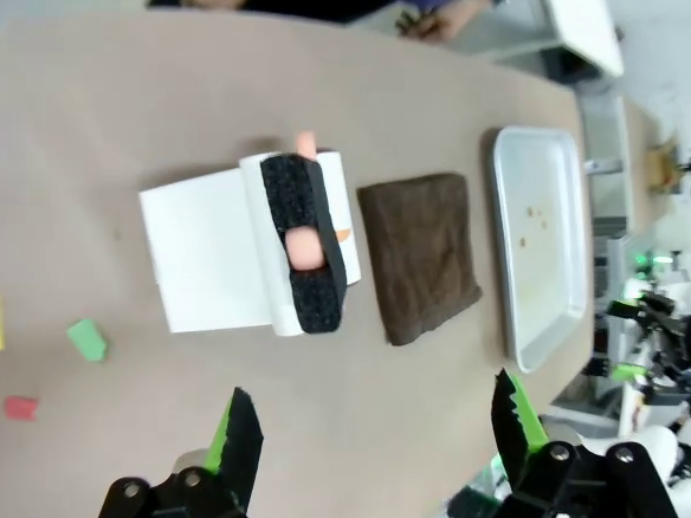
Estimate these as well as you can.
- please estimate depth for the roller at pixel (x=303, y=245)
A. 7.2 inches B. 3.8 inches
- A
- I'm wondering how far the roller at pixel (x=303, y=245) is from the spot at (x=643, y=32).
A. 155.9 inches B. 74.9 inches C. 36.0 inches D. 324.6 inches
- A
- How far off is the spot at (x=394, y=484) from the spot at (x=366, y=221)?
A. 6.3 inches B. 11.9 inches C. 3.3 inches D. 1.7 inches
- B
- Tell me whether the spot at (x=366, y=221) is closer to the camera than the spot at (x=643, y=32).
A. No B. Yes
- B
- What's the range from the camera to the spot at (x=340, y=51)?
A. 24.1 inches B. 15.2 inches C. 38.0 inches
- B
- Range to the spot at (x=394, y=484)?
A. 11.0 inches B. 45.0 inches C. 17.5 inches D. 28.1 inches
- C
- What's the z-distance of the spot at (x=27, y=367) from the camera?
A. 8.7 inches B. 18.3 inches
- A
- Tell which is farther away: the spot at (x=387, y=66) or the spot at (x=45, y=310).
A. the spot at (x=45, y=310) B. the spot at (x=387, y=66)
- B
